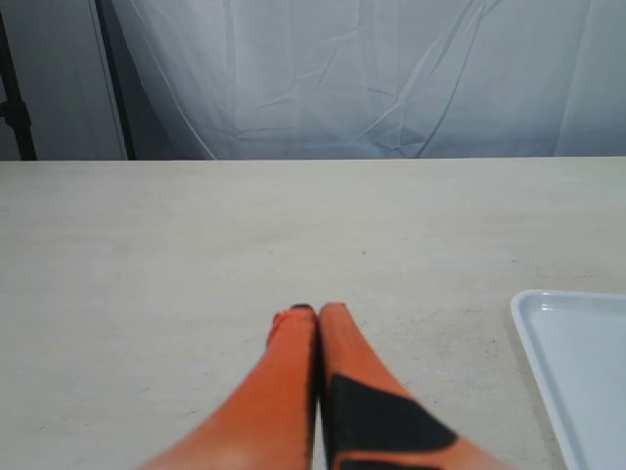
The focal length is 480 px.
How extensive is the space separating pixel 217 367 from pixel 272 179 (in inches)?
13.57

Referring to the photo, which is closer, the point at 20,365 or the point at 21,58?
the point at 20,365

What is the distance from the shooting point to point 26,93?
2.777 ft

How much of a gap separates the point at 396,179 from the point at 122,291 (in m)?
0.387

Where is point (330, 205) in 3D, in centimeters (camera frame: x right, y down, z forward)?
(2.4, -1.0, 60.1)

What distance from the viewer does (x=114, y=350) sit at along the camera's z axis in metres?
0.384

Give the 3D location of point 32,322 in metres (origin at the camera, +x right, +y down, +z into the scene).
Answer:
(-0.235, 0.092, 0.411)

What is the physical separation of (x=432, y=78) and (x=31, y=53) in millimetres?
660

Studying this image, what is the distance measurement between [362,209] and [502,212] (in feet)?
0.553

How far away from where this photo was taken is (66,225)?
0.554m

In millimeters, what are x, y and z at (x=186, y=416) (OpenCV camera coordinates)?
(-85, 138, 330)

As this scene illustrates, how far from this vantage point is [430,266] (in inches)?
19.16

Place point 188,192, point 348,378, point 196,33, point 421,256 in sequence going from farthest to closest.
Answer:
1. point 196,33
2. point 188,192
3. point 421,256
4. point 348,378

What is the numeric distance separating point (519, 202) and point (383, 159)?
237mm

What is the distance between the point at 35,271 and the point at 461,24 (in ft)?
2.079

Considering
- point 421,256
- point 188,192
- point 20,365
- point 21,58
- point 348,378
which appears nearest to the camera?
point 348,378

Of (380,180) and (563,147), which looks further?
(563,147)

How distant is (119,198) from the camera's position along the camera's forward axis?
2.025ft

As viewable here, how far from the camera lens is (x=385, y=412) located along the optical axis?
7.2cm

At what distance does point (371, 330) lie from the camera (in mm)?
405

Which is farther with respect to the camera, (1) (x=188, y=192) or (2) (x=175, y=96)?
(2) (x=175, y=96)

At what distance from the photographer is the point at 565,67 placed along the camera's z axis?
2.403ft

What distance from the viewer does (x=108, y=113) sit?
2.777ft
